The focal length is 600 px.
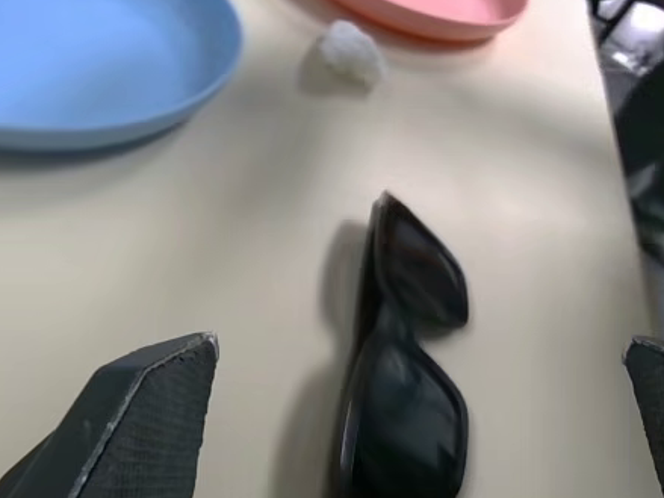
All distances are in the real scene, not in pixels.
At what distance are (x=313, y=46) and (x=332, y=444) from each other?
10.01 inches

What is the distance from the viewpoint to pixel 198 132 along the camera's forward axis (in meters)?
0.28

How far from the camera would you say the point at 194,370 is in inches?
3.64

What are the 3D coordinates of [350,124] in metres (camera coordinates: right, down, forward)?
(0.010, -0.066, 0.323)

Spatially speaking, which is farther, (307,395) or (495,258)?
(495,258)

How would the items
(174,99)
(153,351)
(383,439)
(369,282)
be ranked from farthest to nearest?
1. (174,99)
2. (369,282)
3. (383,439)
4. (153,351)

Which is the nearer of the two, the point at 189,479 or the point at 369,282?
the point at 189,479

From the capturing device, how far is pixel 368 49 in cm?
35.2

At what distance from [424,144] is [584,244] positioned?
10.2 centimetres

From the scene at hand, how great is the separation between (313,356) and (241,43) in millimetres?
171

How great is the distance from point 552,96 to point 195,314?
317mm

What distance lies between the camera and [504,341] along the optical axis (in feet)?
0.81

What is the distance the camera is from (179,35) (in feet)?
1.06

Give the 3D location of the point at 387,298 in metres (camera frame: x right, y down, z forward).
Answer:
(0.021, 0.019, 0.223)

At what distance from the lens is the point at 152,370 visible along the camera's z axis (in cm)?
7.7

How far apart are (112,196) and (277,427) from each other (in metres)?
0.12

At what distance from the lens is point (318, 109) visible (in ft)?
1.06

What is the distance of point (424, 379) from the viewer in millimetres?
200

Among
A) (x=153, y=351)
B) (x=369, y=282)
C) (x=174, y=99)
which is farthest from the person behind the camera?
(x=174, y=99)

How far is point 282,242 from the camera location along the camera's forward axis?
25.1 cm

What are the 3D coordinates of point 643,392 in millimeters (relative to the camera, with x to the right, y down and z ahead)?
(53, 24, 96)

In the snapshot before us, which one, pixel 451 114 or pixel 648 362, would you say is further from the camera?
pixel 451 114

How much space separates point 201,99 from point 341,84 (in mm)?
106
